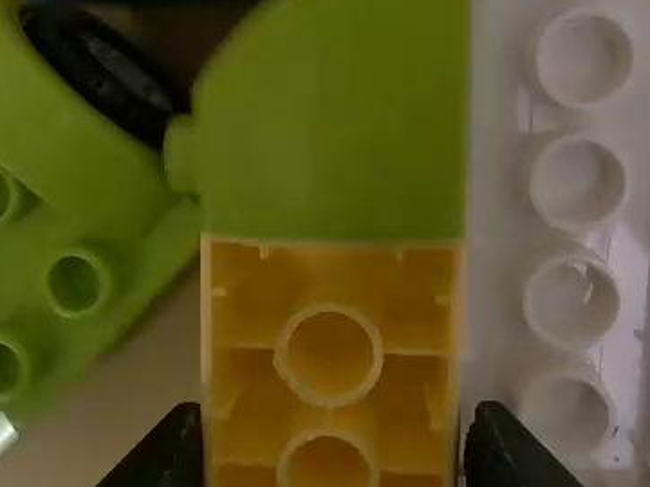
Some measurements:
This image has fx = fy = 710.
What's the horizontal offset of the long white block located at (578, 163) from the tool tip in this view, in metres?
Around 0.033m to the right.
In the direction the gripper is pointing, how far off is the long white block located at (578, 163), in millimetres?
The long white block located at (578, 163): 16mm.
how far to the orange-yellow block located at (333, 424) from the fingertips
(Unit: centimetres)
Distance is 2.0cm.
